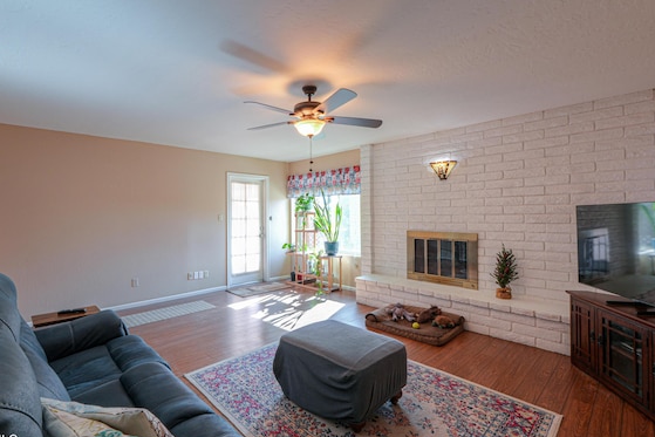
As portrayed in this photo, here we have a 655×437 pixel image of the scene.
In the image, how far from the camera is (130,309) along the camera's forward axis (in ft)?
14.4

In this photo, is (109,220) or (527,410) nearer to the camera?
(527,410)

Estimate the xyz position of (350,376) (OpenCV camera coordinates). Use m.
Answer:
(0.14, 0.96, 1.98)

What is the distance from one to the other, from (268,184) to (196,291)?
7.91 feet

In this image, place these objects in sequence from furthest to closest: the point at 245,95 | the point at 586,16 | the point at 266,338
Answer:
the point at 266,338 > the point at 245,95 > the point at 586,16

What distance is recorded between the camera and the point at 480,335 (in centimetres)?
370

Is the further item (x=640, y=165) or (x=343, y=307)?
(x=343, y=307)

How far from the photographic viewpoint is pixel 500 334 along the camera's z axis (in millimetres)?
3586

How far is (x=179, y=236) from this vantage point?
5.03 meters

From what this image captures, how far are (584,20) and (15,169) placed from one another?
5472mm

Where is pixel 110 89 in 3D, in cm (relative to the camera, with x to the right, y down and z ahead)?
(-189, -112, 263)

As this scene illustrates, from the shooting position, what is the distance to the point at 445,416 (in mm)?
2232

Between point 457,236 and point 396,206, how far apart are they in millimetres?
978

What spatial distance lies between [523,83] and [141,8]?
9.49 ft

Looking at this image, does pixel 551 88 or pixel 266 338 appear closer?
pixel 551 88

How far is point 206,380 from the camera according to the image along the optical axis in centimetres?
261

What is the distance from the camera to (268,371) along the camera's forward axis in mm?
2744

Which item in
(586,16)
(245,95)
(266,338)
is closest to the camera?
(586,16)

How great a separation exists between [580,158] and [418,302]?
2.35m

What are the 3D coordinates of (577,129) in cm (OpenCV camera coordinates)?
(250, -90, 335)

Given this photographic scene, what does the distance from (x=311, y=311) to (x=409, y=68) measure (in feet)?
10.7

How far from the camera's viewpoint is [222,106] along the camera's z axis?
3.09 metres

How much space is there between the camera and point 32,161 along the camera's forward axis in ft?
12.1
